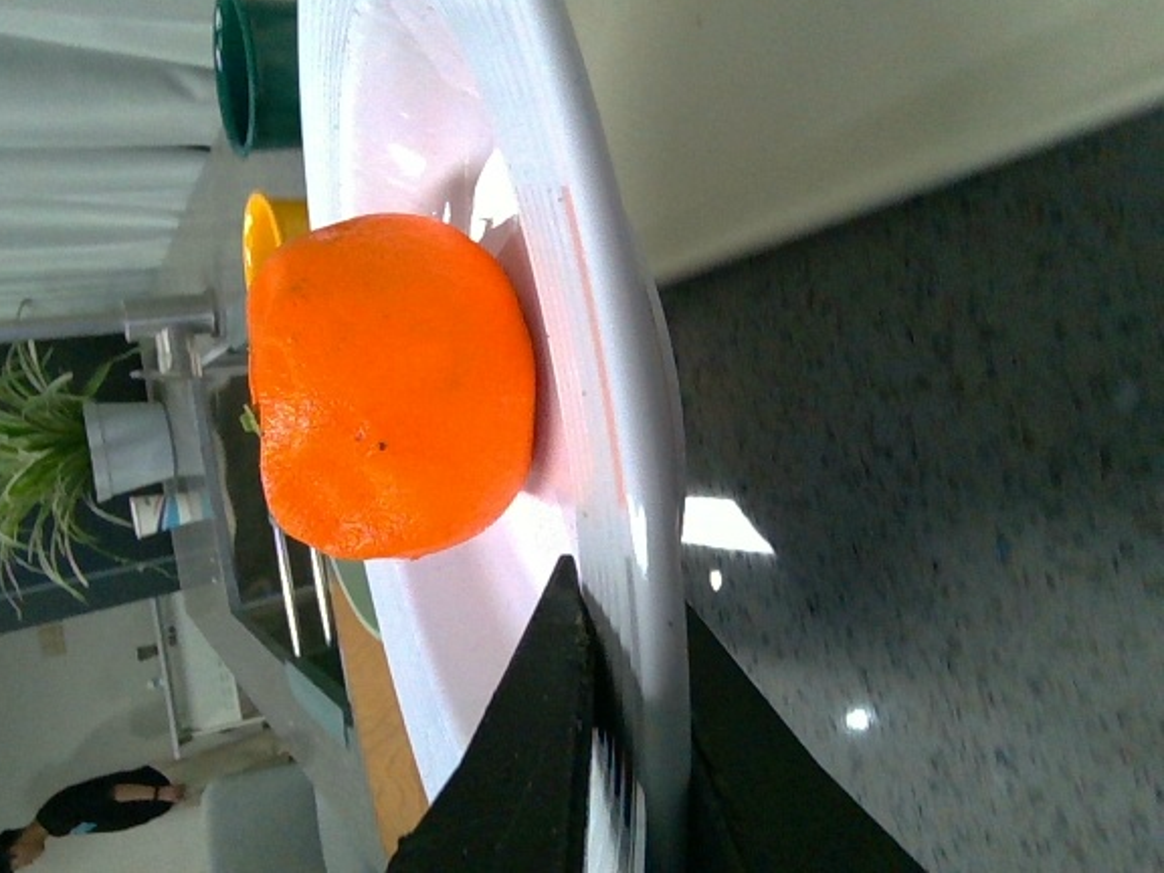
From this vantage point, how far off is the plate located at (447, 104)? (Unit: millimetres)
The depth is 173 mm.
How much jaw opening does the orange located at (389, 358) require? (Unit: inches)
Close to 1.9 in.
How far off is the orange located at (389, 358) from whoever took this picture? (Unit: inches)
The depth is 5.2 in.
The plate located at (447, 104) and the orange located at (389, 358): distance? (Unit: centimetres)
The distance is about 7.0 cm.
